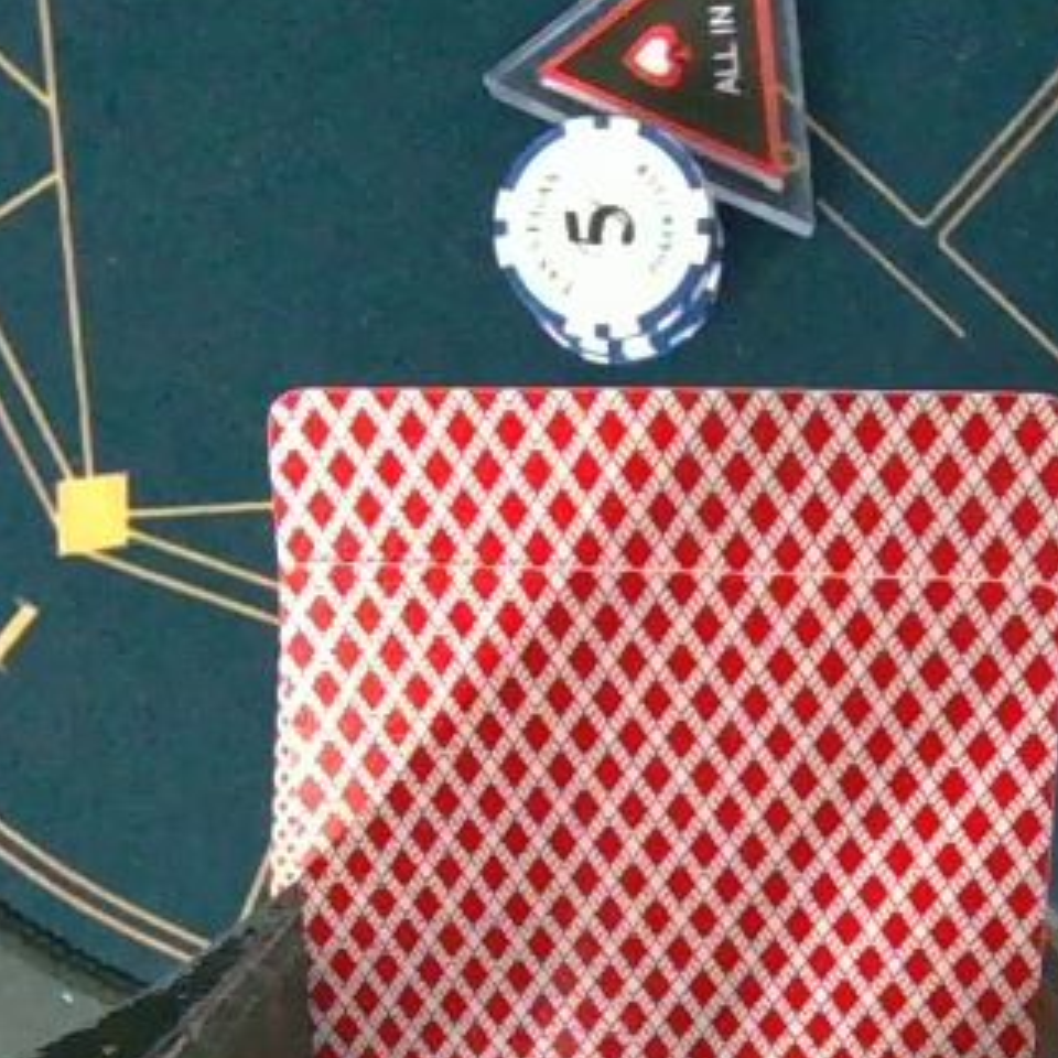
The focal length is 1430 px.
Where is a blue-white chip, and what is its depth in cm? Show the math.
Position in the image: (603, 213)
Opposite edges: (606, 117), (606, 348)
Span in the image = 348 - 117 = 231 px
Actual span: about 4.2 cm
Depth = focal length * actual span / span in the image = 1430 * 4.2 / 231 = 26.0 cm
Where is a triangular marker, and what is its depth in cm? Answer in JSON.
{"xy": [672, 54], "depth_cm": 28.0}
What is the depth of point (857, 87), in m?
0.289
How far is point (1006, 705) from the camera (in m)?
0.110
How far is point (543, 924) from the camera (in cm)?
11.9
